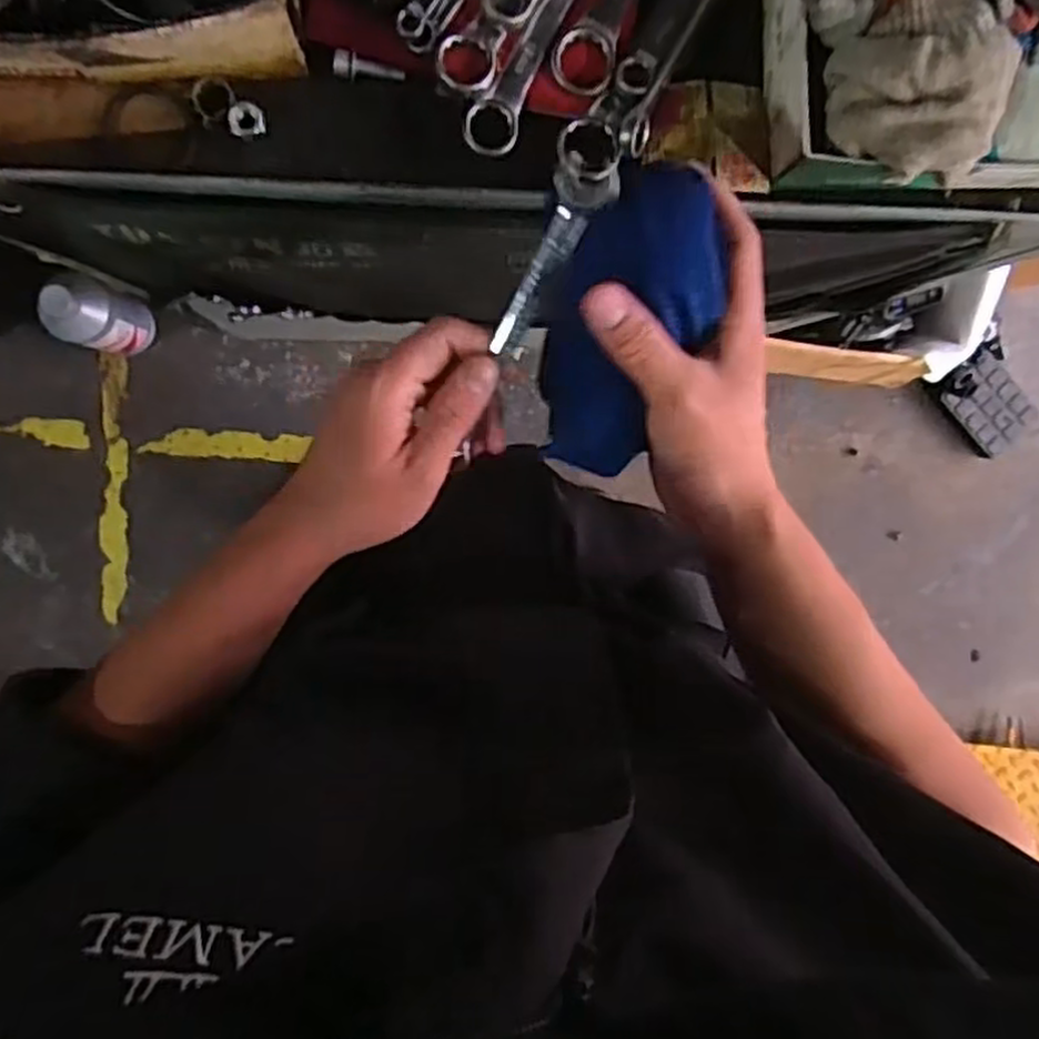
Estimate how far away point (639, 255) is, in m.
0.36
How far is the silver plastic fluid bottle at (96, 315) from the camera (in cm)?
120.5
